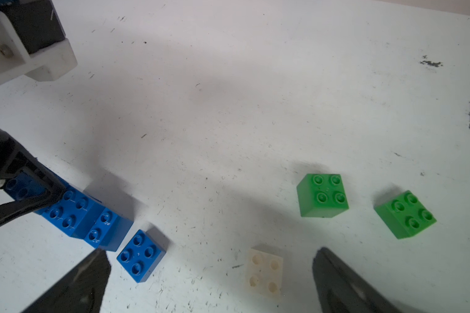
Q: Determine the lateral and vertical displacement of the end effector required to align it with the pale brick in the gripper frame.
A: Right: 1.9 inches; down: 3.7 inches.
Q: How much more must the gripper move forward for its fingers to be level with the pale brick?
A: 2.1 inches.
